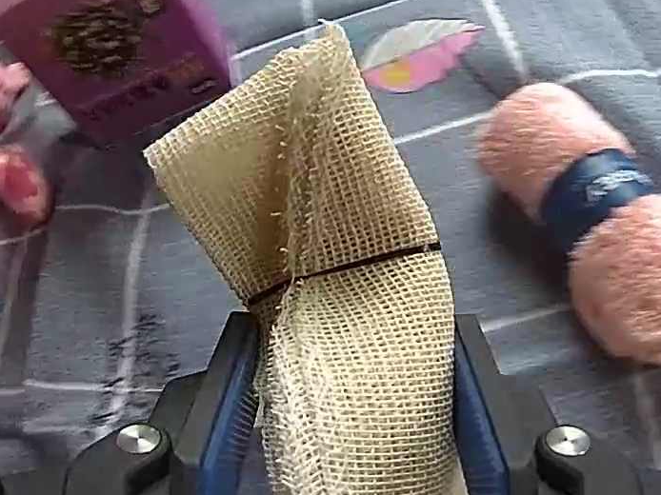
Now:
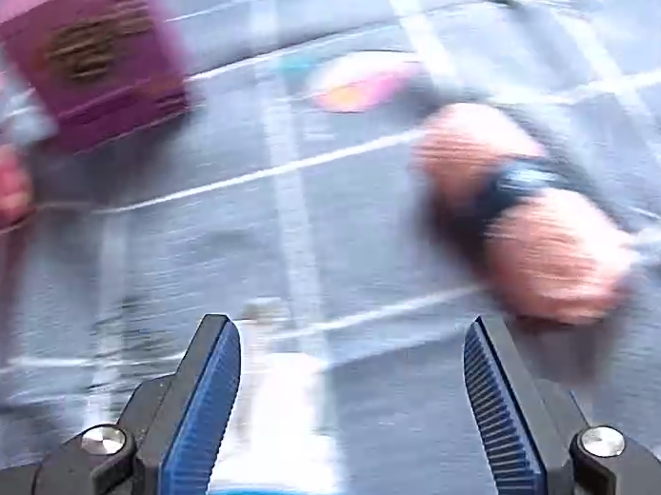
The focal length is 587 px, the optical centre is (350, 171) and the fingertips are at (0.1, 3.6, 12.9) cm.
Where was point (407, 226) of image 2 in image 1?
[469, 233]
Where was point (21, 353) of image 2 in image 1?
[34, 375]
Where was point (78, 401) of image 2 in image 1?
[88, 432]
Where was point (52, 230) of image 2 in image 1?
[75, 235]
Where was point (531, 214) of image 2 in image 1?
[614, 225]
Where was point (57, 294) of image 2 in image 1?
[75, 309]
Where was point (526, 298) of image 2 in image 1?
[611, 332]
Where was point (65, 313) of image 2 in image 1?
[82, 331]
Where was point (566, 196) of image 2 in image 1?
[655, 201]
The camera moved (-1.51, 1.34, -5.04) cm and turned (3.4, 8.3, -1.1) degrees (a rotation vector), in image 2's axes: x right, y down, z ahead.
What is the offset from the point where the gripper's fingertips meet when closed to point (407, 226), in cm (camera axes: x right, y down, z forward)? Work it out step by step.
Match in image 1: (469, 233)
Lens distortion: small
Without the rotation = (469, 233) rotated by (-3.4, -8.3, 1.1) degrees = (381, 269)
Parallax in y = 269 - 226 = 43 px
Pixels from centre = 269 - 171 = 98 px
Depth = (focal length · move down - pixels from centre · move ahead) / parallax = (587 · 1.34 - 98 · (-5.04)) / 43 = (786.58 - (-493.92)) / 43 = 1280.5 / 43 = 29.8 cm
Right of the camera = (x - centre x) · depth / focal length = (407 - 350) · 29.8 / 587 = 2.9 cm
Down from the camera = (y - centre y) · depth / focal length = (226 - 171) · 29.8 / 587 = 2.8 cm
Offset = (right, down, depth) - fingertips = (2.9, 2.8, 29.8) - (0.1, 3.6, 12.9) = (2.8, -0.8, 16.9) cm
Between the fingers? no
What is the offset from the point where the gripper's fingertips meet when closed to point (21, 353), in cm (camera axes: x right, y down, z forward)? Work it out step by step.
Match in image 1: (34, 375)
Lens distortion: large, but it has little effect on this depth
Without the rotation = (34, 375) rotated by (-3.4, -8.3, 1.1) degrees = (-101, 430)
Parallax in x = -101 - 21 = -122 px
Pixels from centre = -101 - 350 = -451 px
Depth = (focal length · move right - pixels from centre · move ahead) / parallax = (587 · (-1.51) - (-451) · (-5.04)) / (-122) = (-886.37 - 2273.04) / (-122) = -3159.41 / (-122) = 25.9 cm
Right of the camera ≈ -17.1 cm
Down from the camera ≈ 9.4 cm
Offset = (right, down, depth) - fingertips = (-17.1, 9.4, 25.9) - (0.1, 3.6, 12.9) = (-17.2, 5.8, 13.0) cm
Between the fingers? no
